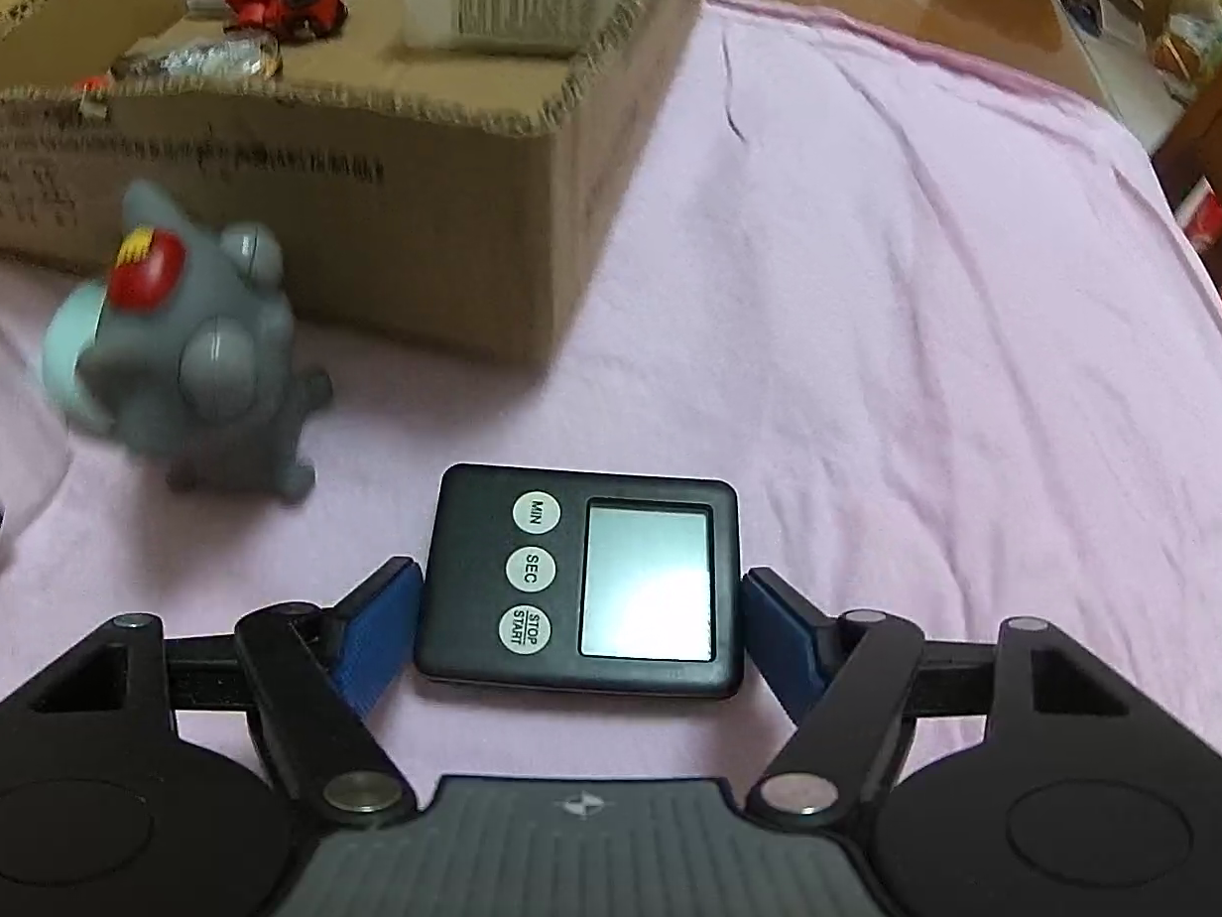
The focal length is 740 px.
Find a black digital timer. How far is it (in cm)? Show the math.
Pixel: (560, 579)
Edge pixels: (426, 571), (738, 591)
Size in the image = √((738 - 426)² + (591 - 571)²) = 313 px
Real size ≈ 5.9 cm
Depth = focal length × real size / size in the image = 740 × 5.9 / 313 = 13.9 cm
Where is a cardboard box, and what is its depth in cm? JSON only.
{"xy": [439, 198], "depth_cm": 14.7}
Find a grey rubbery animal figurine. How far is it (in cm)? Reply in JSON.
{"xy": [186, 364], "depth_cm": 12.4}
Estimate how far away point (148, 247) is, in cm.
12.2
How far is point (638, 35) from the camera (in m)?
0.18
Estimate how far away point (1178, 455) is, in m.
0.18
